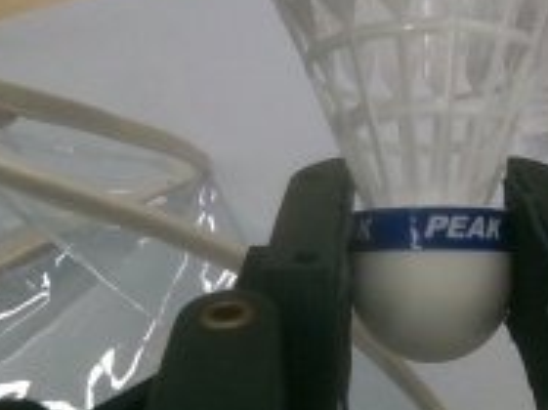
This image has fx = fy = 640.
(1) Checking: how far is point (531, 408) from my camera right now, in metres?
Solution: 0.331 m
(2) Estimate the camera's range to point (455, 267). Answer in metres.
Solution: 0.086 m
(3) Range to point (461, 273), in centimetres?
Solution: 8.6 cm
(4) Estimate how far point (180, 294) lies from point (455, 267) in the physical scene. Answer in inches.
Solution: 10.4 in
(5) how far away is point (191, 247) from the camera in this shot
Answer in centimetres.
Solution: 15.1 cm
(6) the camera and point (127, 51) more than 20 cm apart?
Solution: Yes
